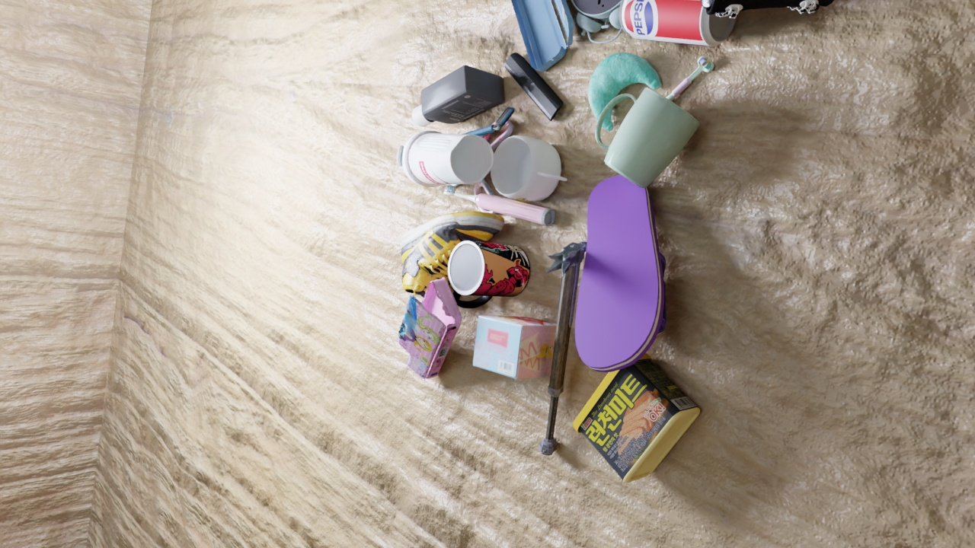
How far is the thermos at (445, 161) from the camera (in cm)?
111.7
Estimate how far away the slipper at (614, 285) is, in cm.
90.6
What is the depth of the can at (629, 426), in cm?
88.8
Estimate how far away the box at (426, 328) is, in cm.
113.6
